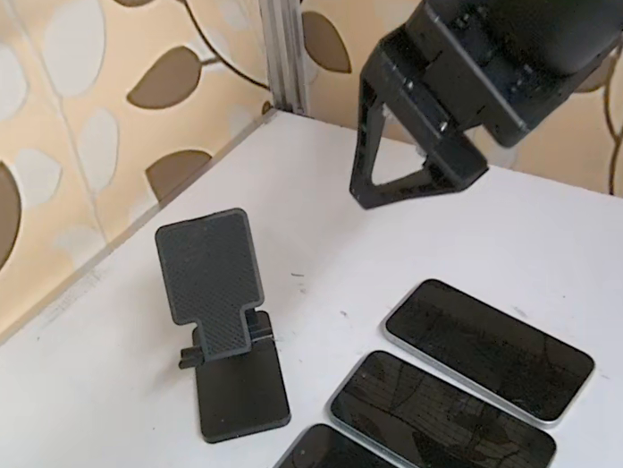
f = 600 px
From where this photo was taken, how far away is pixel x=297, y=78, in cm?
Pixel x=297, y=78 sits about 83.3 centimeters away.
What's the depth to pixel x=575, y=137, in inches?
The depth is 26.5 inches.
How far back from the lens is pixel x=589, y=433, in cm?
Depth: 41.5 centimeters.
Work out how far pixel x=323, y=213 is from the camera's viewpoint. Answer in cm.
The camera is 63.2 centimeters from pixel x=323, y=213.
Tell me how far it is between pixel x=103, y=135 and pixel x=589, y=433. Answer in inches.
It's about 20.2 inches.
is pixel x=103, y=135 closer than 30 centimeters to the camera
nope
